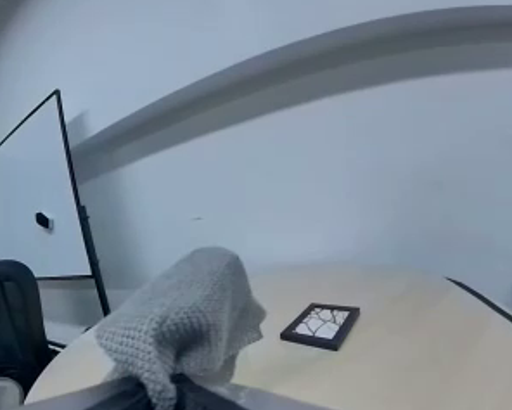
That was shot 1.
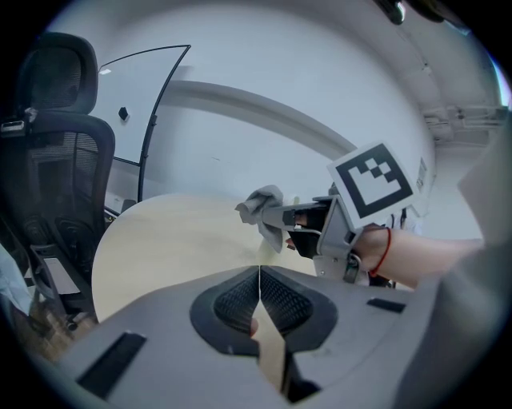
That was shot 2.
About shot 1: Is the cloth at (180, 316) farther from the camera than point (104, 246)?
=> Nope
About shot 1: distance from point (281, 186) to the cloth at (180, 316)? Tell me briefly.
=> Roughly 94.4 cm in a straight line.
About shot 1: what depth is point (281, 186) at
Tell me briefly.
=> About 101.8 cm.
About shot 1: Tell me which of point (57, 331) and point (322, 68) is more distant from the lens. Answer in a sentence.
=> Point (57, 331) is deeper.
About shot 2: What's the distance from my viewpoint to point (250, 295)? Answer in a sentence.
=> Its depth is about 8.4 cm.
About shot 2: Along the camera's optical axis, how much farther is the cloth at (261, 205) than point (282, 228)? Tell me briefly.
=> Close to 5.5 cm.
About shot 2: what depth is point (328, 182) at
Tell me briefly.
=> 96.1 cm.
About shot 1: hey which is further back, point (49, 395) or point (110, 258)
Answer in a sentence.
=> Point (110, 258) is deeper.
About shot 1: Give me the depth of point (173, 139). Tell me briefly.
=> 112.0 cm or so.
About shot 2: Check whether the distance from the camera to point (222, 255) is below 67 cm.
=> Yep
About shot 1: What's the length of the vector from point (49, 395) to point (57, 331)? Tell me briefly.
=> Roughly 176.1 cm.
